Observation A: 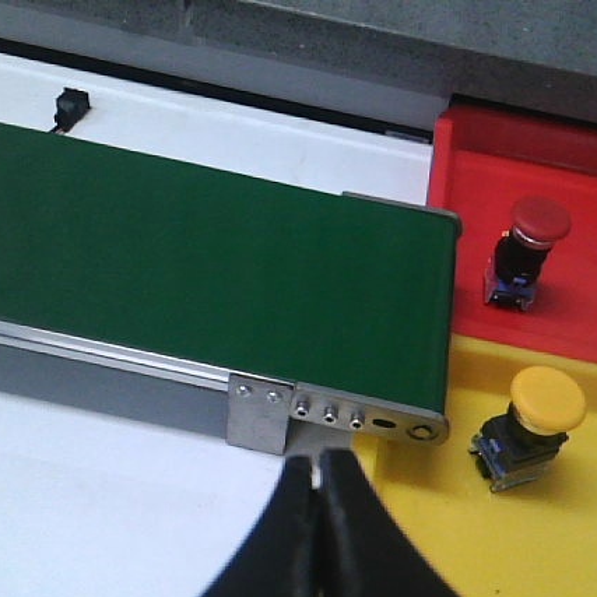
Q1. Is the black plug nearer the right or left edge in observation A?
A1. left

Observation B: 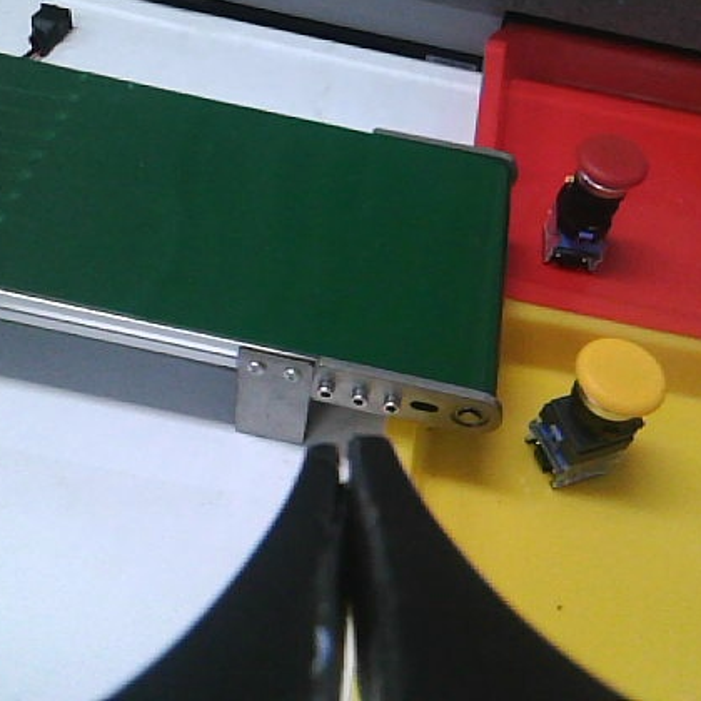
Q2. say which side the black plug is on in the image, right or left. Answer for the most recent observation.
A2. left

